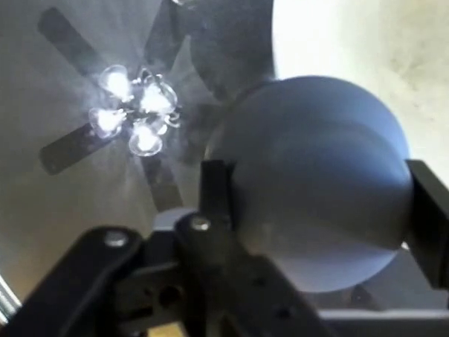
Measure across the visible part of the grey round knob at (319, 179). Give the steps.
Actual size: about 6.4 cm
Edge pixels: (285, 79), (355, 285)
Size in the image = sqrt((355 - 285)^2 + (285 - 79)^2) = 218 px
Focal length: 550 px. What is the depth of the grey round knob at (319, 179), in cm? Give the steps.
Distance from the camera = focal length * actual size / size in the image = 550 * 6.4 / 218 = 16.1 cm
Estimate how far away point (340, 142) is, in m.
0.149
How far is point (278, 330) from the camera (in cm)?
8.4
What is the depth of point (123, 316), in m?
0.114
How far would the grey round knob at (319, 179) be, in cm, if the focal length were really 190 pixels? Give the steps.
Distance from the camera = focal length * actual size / size in the image = 190 * 6.4 / 218 = 5.6 cm
